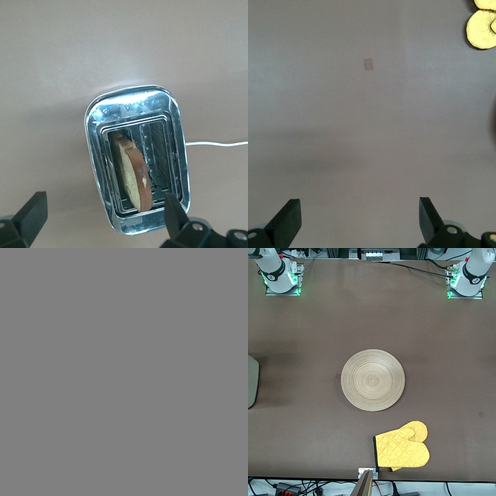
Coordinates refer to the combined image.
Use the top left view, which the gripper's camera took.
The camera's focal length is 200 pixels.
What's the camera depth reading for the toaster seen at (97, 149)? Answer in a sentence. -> The depth of the toaster seen at (97, 149) is 31.4 centimeters.
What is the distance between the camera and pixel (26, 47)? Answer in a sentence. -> The range from the camera to pixel (26, 47) is 44.3 centimeters.
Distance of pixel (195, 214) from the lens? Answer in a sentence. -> The distance between the lens and pixel (195, 214) is 56.5 centimeters.
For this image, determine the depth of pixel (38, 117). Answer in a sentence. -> From the lens, pixel (38, 117) is about 47.2 centimeters away.
